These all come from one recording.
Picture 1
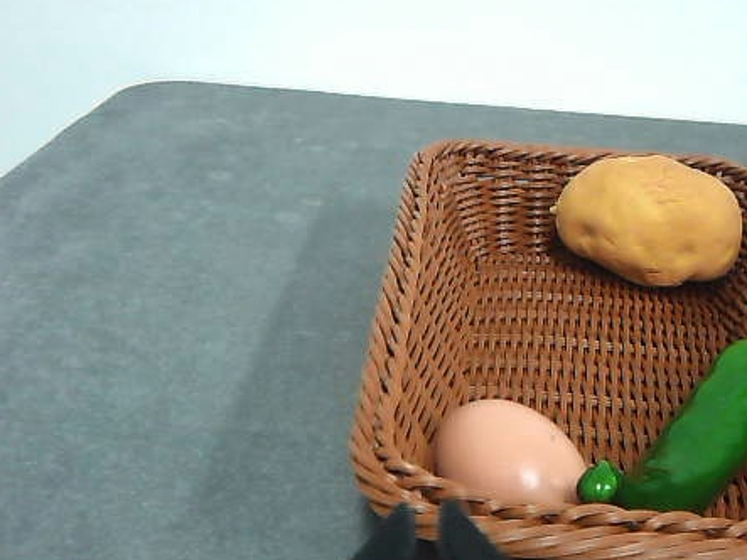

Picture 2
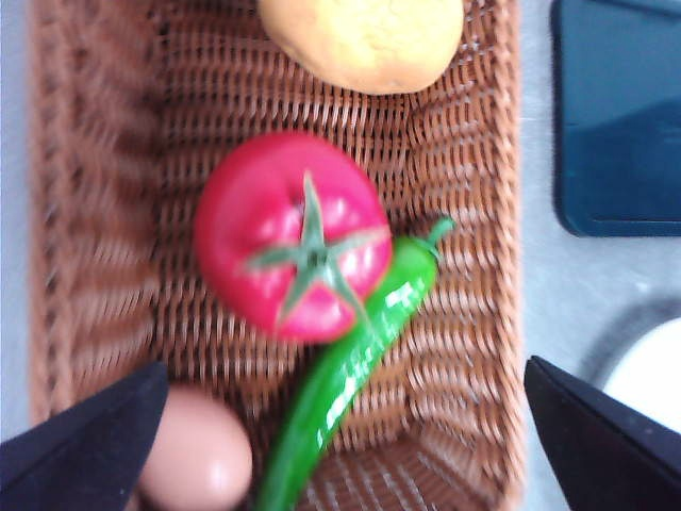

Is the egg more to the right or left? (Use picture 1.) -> Right.
